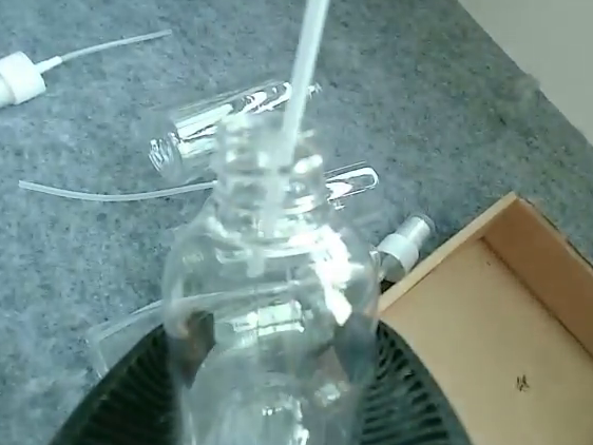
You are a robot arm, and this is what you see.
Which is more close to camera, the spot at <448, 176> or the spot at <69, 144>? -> The spot at <69, 144> is the nearer one.
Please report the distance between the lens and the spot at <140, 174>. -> The depth is 252 millimetres.
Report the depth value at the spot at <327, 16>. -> Estimated at 380 millimetres.
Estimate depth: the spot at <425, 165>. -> Roughly 328 millimetres.
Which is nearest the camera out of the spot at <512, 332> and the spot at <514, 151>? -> It looks like the spot at <512, 332> is nearer.
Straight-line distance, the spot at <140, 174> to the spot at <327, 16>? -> Straight line: 217 millimetres.
